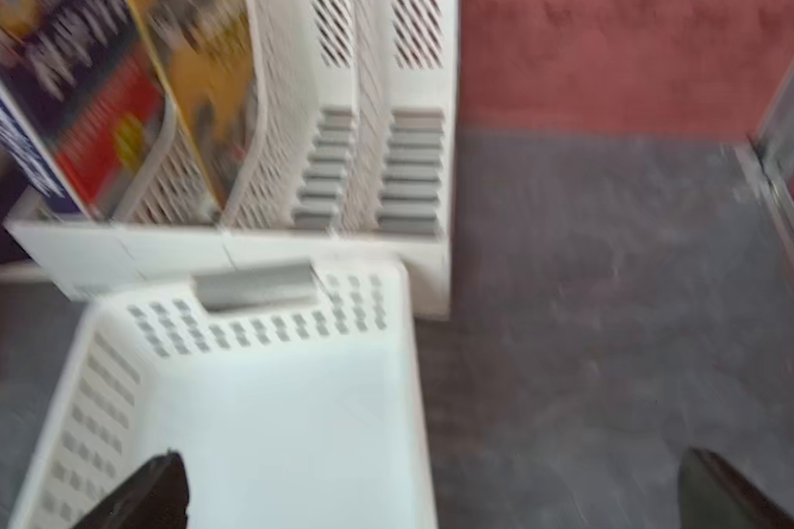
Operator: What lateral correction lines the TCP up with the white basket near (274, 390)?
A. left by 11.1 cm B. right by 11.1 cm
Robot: A
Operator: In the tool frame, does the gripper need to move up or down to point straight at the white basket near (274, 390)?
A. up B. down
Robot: B
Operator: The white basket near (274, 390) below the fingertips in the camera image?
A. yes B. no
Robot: B
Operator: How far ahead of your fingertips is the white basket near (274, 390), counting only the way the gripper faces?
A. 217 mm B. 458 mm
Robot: A
